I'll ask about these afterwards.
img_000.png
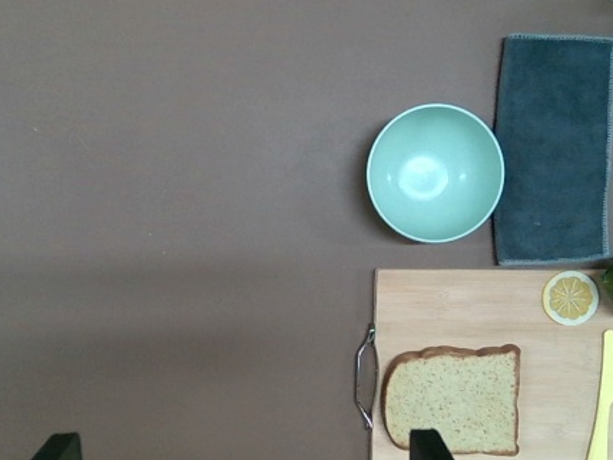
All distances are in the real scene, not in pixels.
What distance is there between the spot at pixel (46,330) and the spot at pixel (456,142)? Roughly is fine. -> 47 centimeters.
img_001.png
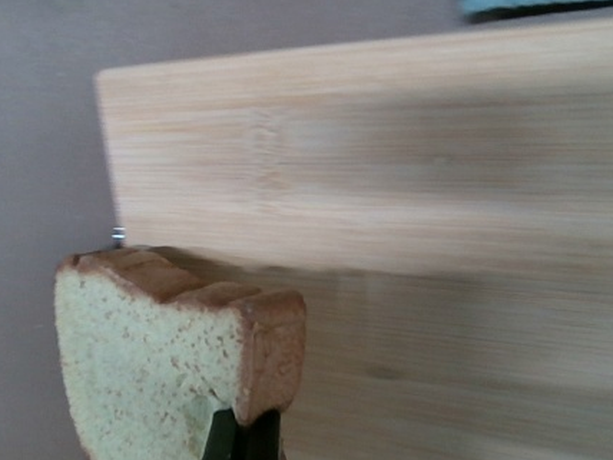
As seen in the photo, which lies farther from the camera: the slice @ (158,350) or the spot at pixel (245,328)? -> The slice @ (158,350).
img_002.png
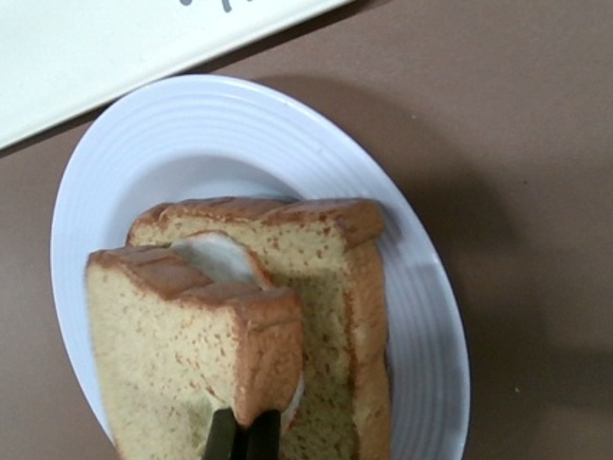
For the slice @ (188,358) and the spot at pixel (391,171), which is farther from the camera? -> The spot at pixel (391,171).
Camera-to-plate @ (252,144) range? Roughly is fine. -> 21 centimeters.
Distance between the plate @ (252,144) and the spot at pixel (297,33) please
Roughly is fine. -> 5 centimeters.
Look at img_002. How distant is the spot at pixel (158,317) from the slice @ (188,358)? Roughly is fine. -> 2 centimeters.
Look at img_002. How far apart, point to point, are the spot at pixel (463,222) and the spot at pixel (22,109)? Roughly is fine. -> 26 centimeters.
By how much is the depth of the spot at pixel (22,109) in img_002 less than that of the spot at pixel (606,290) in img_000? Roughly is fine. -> 24 centimeters.
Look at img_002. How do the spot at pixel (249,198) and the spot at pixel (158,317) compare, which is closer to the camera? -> The spot at pixel (158,317).
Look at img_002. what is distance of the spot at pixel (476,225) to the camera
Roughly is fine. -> 20 centimeters.
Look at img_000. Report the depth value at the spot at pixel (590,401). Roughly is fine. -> 60 centimeters.
